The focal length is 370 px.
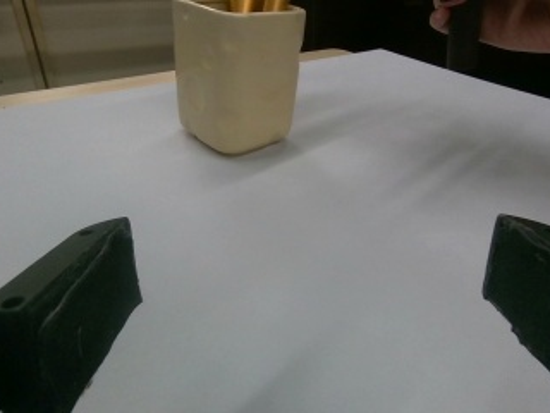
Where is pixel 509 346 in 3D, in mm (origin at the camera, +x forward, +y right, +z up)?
(184, 116, -69)

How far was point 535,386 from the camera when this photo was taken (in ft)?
0.549

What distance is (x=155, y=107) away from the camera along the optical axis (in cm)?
37.9

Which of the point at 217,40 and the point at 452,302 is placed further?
the point at 217,40

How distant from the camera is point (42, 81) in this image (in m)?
1.299

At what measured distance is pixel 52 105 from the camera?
358mm

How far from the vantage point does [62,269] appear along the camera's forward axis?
6.7 cm

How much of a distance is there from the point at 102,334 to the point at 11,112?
0.353 meters

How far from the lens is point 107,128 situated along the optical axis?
332 millimetres

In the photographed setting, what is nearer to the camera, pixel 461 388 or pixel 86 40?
pixel 461 388

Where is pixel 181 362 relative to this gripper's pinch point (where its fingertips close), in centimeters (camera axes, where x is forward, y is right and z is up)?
(4.8, -5.0, -6.0)

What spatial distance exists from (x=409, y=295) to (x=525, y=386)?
0.207ft

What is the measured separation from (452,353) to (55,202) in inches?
9.76

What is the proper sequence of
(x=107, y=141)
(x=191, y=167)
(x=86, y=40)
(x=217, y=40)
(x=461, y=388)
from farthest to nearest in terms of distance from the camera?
(x=86, y=40), (x=107, y=141), (x=191, y=167), (x=217, y=40), (x=461, y=388)

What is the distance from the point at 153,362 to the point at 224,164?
6.82 inches

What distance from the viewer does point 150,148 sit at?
309 millimetres

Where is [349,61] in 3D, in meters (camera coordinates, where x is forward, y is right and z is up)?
(0.596, 0.119, 0.233)

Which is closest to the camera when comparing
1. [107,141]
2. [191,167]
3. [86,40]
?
[191,167]

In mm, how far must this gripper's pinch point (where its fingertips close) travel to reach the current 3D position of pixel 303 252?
114

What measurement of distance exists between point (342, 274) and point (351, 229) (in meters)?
0.043

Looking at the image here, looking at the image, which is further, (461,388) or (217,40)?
(217,40)

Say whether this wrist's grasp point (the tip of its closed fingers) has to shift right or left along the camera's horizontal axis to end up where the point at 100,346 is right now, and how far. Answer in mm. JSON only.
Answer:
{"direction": "left", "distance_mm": 45}

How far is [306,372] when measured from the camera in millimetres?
164

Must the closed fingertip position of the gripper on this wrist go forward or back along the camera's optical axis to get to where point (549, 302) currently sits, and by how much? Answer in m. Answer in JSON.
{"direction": "back", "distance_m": 0.042}

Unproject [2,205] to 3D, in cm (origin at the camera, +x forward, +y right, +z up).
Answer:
(23.4, -17.3, 0.1)

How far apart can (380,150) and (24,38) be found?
1.344 meters

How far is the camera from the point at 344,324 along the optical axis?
186 mm
